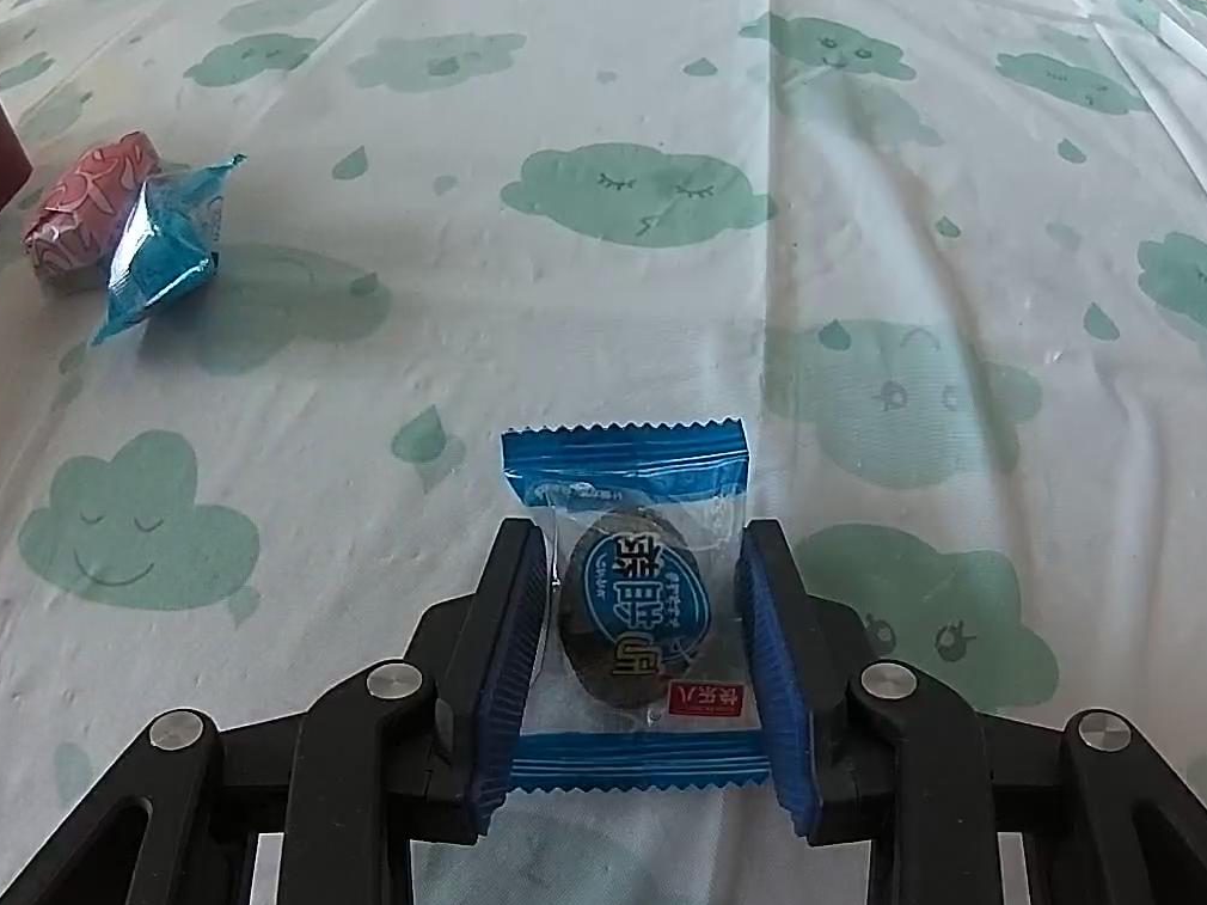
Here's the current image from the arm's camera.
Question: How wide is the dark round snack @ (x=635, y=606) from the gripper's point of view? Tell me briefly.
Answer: roughly 2.3 cm

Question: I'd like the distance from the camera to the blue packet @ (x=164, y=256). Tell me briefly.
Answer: Around 15.6 cm.

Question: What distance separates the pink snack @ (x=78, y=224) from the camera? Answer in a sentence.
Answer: It's about 16.6 cm away.

